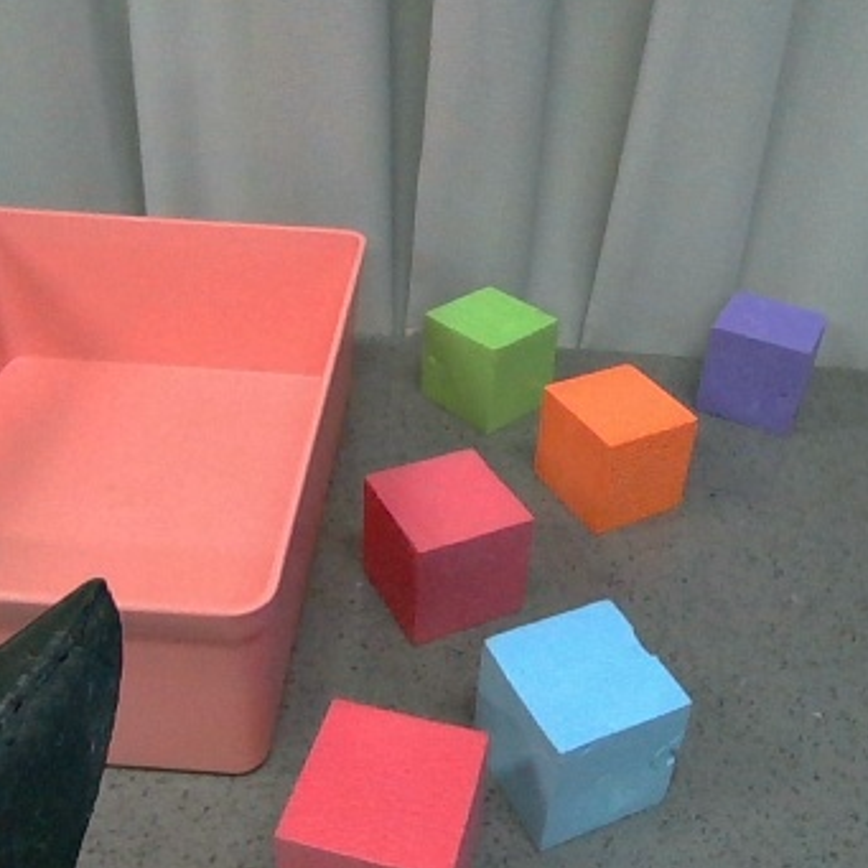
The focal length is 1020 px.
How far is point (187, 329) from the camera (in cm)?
64.6
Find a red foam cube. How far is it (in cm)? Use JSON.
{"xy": [449, 540], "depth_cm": 44.6}
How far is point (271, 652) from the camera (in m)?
0.383
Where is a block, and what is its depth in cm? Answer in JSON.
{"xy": [380, 820], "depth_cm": 32.8}
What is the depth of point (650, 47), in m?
0.596
